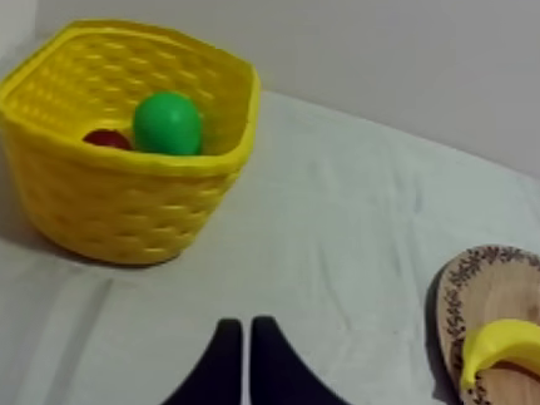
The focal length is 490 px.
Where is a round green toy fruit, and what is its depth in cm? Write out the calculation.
Location: (167, 117)
Edge pixels: (133, 123), (201, 123)
Span in pixels = 201 - 133 = 68 px
Real span ~ 5.9 cm
Distance from the camera = focal length * real span / span in pixels = 490 * 5.9 / 68 = 42.5 cm
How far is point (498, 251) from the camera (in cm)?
46.5
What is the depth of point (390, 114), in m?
0.66
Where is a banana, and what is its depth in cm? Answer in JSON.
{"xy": [511, 341], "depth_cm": 32.9}
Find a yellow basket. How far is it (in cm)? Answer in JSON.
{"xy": [119, 203], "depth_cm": 28.7}
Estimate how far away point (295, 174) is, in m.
0.50
